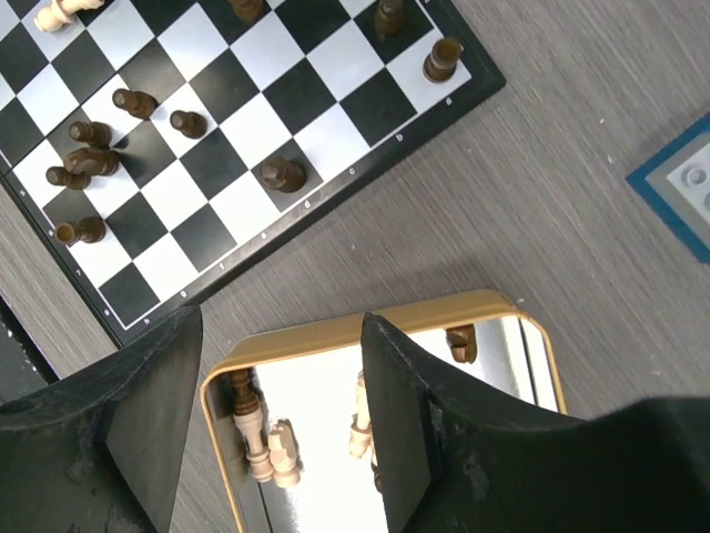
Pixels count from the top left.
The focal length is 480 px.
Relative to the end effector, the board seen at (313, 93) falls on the right.
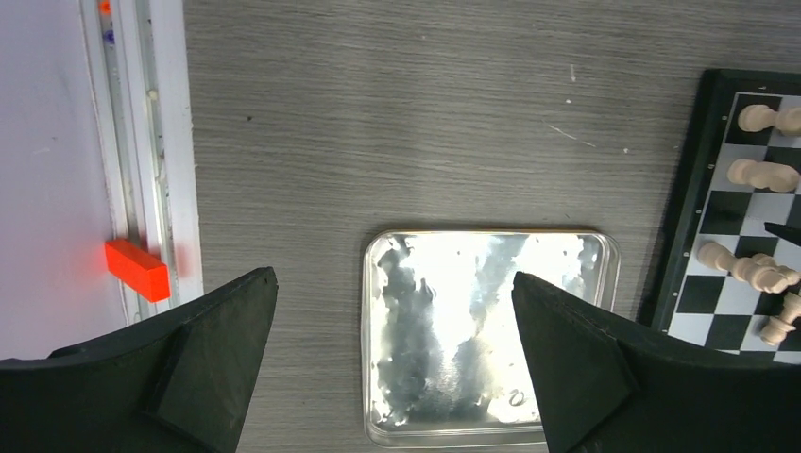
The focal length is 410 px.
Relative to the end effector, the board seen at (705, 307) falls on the right.
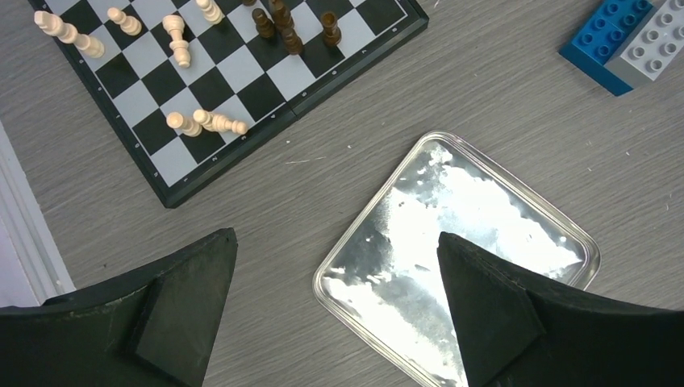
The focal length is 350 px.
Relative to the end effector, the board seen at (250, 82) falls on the left.
